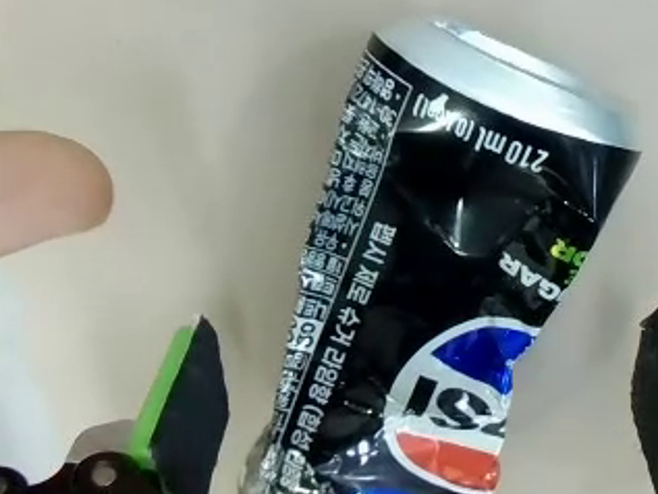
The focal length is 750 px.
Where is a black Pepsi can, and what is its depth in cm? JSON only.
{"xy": [447, 299], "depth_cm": 12.1}
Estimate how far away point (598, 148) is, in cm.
11.1
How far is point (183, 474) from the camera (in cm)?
11.1
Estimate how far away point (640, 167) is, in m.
0.16
